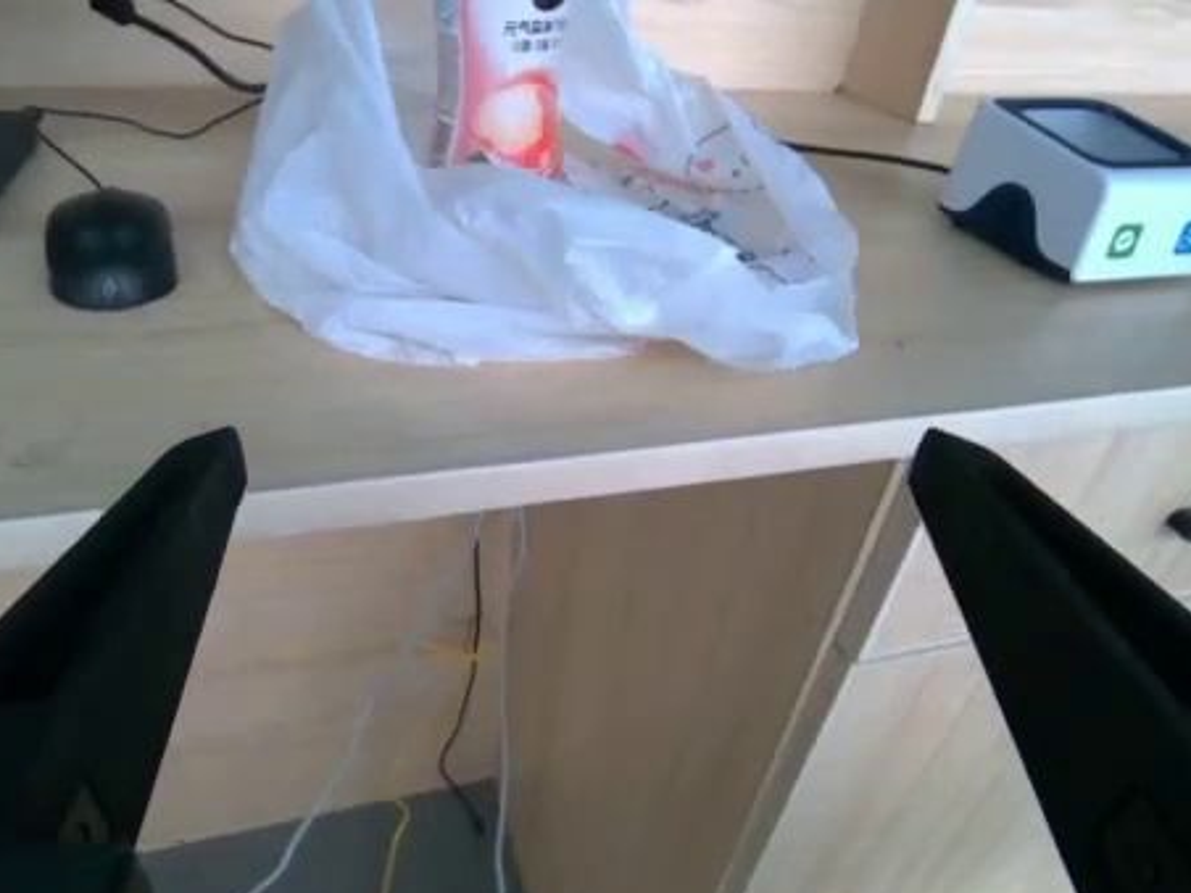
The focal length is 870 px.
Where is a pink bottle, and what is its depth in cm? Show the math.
Location: (517, 43)
Edges: (442, 86), (558, 88)
Apparent size = sqrt((558 - 442)**2 + (88 - 86)**2) = 116 px
Actual size ~ 5.3 cm
Depth = focal length * actual size / apparent size = 870 * 5.3 / 116 = 39.8 cm
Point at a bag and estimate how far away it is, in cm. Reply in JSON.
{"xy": [465, 264], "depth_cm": 32.8}
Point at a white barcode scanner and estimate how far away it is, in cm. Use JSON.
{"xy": [1081, 188], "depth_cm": 44.5}
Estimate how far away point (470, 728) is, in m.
1.14
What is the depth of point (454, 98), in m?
0.40
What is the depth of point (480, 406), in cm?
32.5
